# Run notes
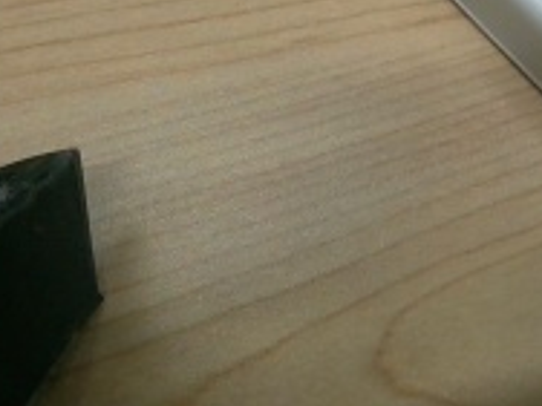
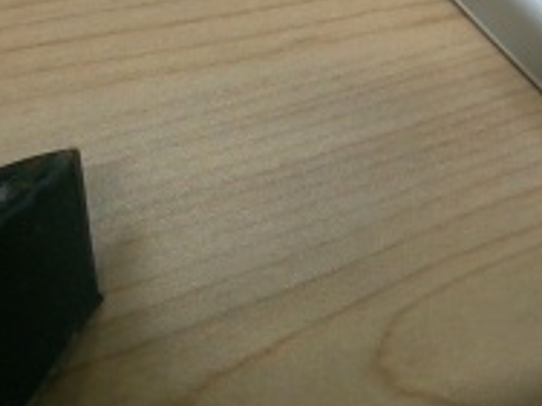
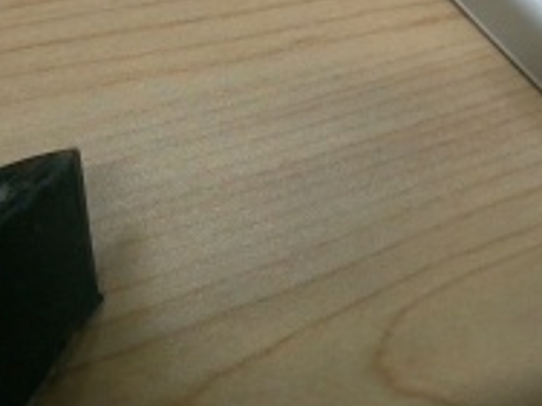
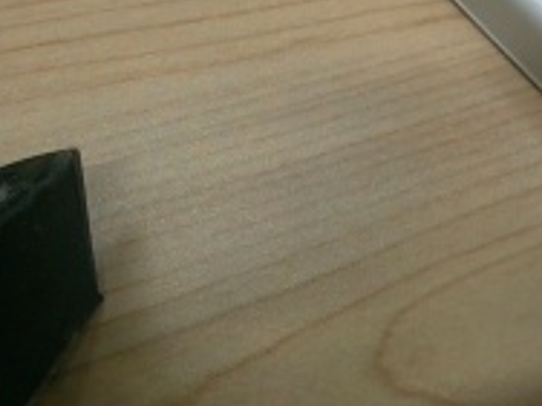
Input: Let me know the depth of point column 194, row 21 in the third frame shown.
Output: 119 mm
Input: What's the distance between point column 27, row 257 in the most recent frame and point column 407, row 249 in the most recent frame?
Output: 56 mm
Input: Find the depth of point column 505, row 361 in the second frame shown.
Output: 92 mm
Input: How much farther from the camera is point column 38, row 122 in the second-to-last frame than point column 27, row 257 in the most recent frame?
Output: 40 mm
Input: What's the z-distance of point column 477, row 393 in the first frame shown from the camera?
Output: 91 mm
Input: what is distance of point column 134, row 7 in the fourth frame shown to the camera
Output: 122 mm
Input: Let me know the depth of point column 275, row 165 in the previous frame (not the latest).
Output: 107 mm
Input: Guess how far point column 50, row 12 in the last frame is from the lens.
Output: 123 mm
